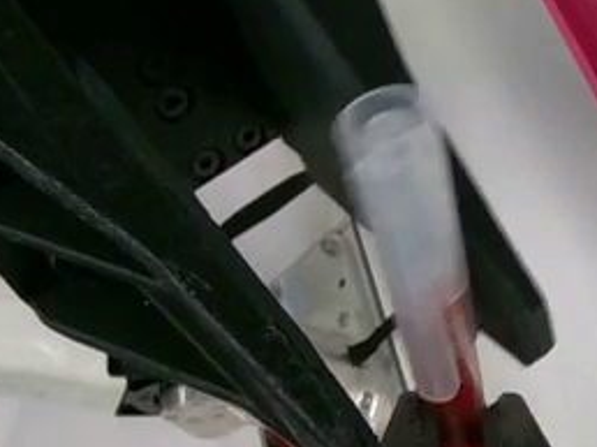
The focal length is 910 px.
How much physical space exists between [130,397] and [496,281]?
1.229 feet

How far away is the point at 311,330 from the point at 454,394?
0.47 metres

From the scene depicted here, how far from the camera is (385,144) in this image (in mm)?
117

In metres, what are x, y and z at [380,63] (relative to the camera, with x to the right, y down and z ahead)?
(0.012, -0.022, 0.128)

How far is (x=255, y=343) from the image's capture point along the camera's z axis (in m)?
0.12

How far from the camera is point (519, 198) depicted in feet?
1.71

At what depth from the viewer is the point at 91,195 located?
12.2cm

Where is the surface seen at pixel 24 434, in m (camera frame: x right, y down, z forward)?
(-0.251, 0.198, 0.903)

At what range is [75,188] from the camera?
0.400ft

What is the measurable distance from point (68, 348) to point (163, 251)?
0.35 meters

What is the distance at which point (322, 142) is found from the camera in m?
0.15

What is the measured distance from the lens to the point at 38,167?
0.12 m

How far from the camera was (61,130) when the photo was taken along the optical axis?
122 millimetres

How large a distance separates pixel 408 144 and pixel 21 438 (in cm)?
85.8

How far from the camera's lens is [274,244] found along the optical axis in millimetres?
676

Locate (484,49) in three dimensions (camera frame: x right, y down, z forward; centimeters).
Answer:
(11.8, -11.1, 57.6)
